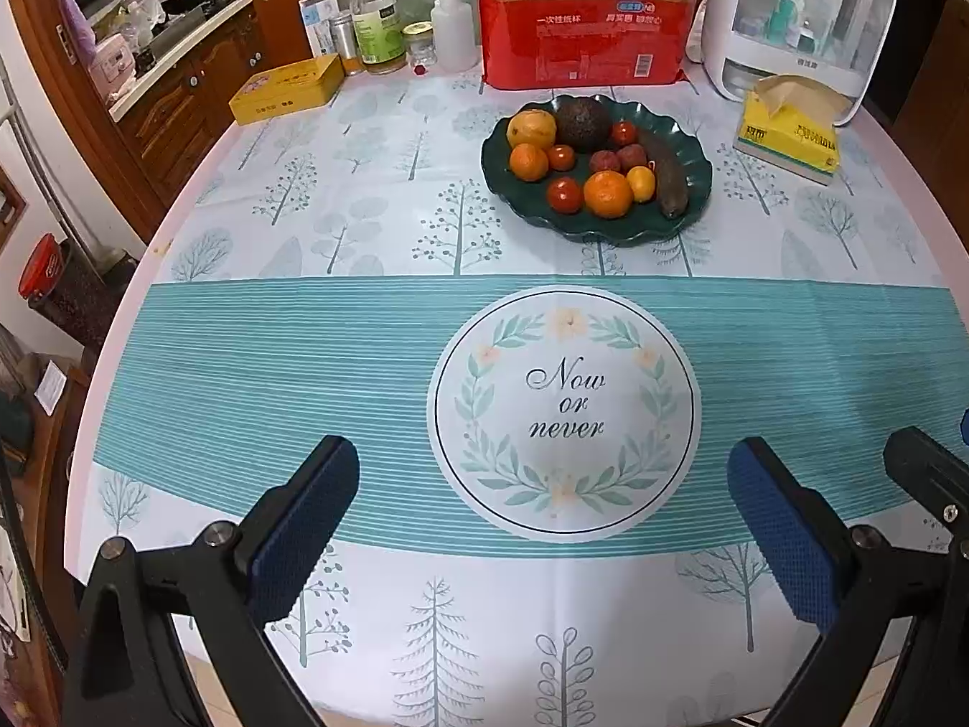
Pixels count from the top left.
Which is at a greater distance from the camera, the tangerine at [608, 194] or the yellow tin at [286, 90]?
That would be the yellow tin.
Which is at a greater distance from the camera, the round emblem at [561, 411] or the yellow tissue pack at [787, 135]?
That would be the yellow tissue pack.
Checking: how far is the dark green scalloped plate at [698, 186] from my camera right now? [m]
0.421 m or so.
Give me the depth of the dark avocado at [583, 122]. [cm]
Approximately 42.3 cm.
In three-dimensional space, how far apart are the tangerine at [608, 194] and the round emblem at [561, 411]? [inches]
Looks like 7.9 in.
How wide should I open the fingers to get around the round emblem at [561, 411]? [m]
0.206 m, roughly.
